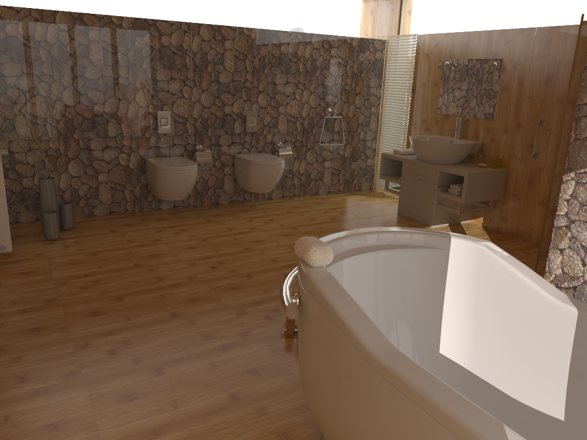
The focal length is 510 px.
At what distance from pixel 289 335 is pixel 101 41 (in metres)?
3.05

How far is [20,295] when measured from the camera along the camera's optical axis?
9.73ft

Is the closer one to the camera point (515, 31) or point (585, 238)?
point (585, 238)

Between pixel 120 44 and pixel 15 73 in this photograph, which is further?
pixel 120 44

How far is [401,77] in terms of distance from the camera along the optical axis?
5541 mm

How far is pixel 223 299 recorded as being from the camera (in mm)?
3019

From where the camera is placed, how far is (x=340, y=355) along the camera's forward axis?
1.50 m

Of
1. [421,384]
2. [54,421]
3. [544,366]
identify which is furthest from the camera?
[54,421]

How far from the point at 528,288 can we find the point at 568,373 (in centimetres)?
30

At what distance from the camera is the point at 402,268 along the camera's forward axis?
7.02ft

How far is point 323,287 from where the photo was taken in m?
1.58

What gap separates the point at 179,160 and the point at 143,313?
2.09 metres

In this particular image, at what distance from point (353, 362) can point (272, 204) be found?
3.89 m

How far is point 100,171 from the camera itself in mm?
4483

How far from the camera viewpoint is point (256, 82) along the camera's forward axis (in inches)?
197

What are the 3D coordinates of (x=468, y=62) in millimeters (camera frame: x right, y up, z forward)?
(1631, 1466, 4736)

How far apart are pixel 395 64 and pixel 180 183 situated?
9.24 ft

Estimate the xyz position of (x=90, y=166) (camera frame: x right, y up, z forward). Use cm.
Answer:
(-177, 47, 443)

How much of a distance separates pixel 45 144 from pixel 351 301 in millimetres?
3593

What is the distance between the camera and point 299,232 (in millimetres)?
4373

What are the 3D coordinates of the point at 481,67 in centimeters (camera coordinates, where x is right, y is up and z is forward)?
(171, 139, 461)

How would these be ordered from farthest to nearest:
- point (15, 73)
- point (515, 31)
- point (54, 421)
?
point (515, 31), point (15, 73), point (54, 421)

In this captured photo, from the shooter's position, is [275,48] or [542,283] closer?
[542,283]
